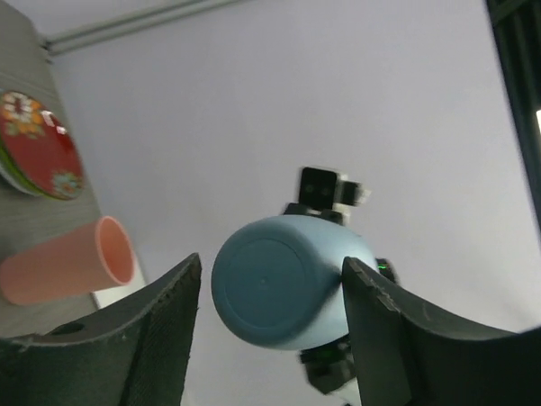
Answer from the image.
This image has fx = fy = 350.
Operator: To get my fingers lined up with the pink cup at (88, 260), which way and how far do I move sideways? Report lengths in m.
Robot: left: 0.207 m
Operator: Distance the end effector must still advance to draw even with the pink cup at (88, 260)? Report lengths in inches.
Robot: approx. 5.1 in
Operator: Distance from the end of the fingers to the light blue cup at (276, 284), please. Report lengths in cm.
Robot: approx. 1.3 cm
